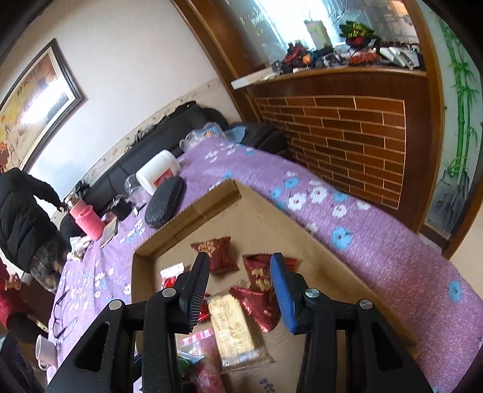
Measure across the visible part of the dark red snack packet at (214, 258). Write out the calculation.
Physical size ≈ 3.9 cm
Edges: (210, 239), (218, 272)
Size in the image = √((218 - 210)² + (272 - 239)²) = 34 px
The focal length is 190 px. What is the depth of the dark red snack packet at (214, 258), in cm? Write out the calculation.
Depth = focal length × physical size / size in the image = 190 × 3.9 / 34 = 21.8 cm
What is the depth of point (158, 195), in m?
0.382
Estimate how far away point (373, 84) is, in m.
0.395
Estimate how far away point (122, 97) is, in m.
1.179
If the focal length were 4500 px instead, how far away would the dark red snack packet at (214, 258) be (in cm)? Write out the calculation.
Depth = focal length × physical size / size in the image = 4500 × 3.9 / 34 = 516.2 cm
